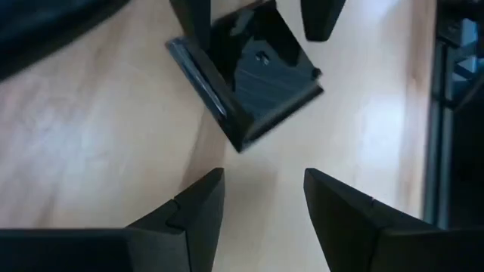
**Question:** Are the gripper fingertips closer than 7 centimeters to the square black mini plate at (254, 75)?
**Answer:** Yes.

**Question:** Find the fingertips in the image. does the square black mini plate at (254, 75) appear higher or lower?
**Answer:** Higher.

